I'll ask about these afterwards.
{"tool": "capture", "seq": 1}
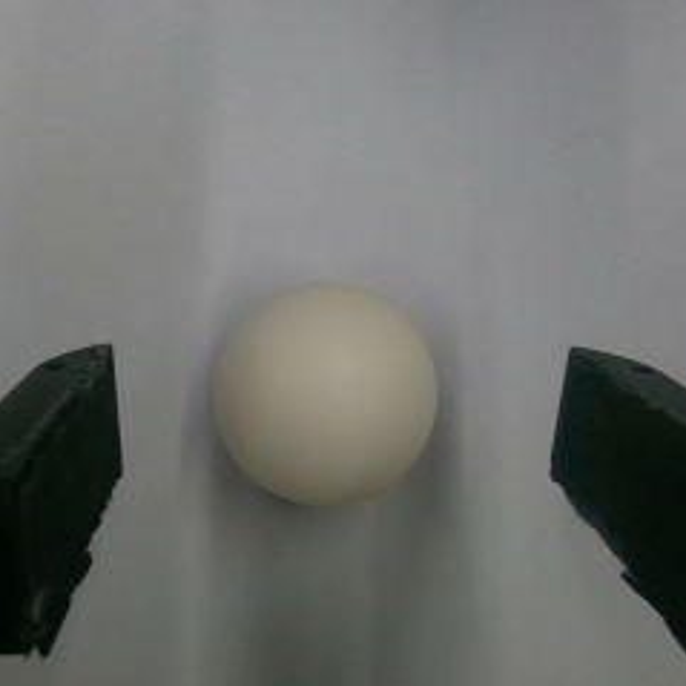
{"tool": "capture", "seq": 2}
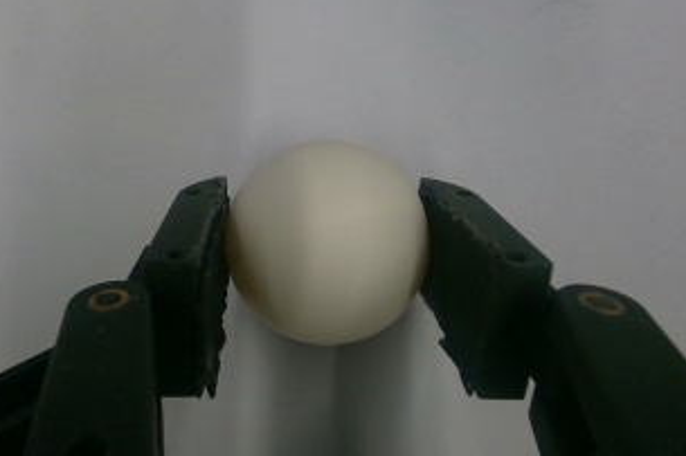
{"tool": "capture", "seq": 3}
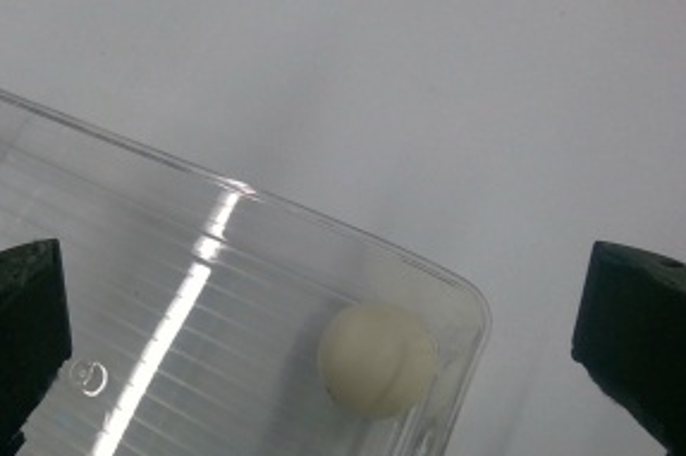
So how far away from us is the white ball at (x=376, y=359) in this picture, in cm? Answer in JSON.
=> {"answer_cm": 18.8}
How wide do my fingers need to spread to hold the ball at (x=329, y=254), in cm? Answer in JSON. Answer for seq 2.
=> {"answer_cm": 3.3}
